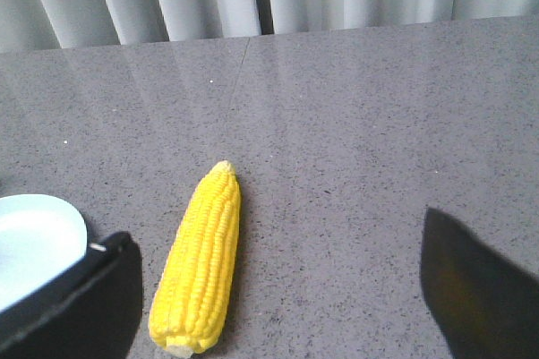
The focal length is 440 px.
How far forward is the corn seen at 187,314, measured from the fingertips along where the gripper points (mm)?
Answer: 131 millimetres
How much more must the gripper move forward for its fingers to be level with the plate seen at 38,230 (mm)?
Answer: 258 millimetres
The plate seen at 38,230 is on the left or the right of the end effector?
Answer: left
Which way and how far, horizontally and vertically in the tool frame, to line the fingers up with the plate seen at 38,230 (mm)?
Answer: left: 225 millimetres, down: 153 millimetres
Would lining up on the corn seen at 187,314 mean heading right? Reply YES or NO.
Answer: NO
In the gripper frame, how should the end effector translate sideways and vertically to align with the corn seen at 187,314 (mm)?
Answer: left: 61 millimetres, down: 136 millimetres
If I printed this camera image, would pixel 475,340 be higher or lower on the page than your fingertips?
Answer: lower
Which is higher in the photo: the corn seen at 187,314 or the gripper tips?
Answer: the gripper tips
